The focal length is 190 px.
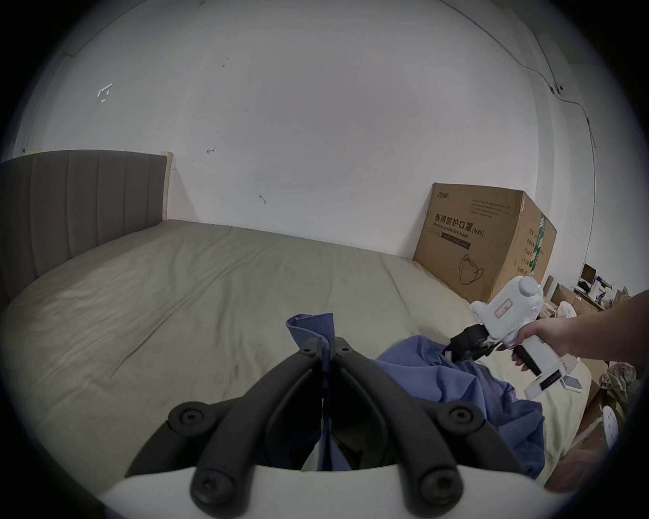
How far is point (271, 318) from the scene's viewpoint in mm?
345

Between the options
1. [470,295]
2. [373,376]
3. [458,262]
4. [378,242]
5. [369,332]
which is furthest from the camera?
[378,242]

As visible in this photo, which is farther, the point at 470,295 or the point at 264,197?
the point at 264,197

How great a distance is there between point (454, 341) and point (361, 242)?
0.814 meters

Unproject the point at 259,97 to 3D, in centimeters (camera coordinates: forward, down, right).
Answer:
(72.0, -84.3, -34.0)

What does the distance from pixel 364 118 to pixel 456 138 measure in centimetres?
64.7

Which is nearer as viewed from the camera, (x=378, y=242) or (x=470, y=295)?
(x=470, y=295)

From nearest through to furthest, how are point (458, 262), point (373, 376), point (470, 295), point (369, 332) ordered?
point (373, 376), point (369, 332), point (470, 295), point (458, 262)

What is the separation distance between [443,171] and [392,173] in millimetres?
378

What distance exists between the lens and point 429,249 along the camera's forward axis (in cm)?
98.8

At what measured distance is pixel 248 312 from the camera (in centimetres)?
34.5

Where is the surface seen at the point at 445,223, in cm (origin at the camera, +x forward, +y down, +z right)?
(87.5, -19.7, 63.5)

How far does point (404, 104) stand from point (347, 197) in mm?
677

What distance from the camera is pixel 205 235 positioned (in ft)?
2.330

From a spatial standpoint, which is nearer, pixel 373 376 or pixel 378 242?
pixel 373 376

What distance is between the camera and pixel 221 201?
89.0 cm

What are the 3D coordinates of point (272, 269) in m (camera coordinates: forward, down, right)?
(0.551, 0.026, -0.153)

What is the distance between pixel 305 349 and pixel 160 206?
3.812 feet

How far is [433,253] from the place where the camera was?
0.944m

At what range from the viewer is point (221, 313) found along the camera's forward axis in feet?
1.049

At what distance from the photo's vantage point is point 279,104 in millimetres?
751

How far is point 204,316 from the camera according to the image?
0.296 meters

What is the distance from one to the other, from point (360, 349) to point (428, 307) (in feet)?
1.089
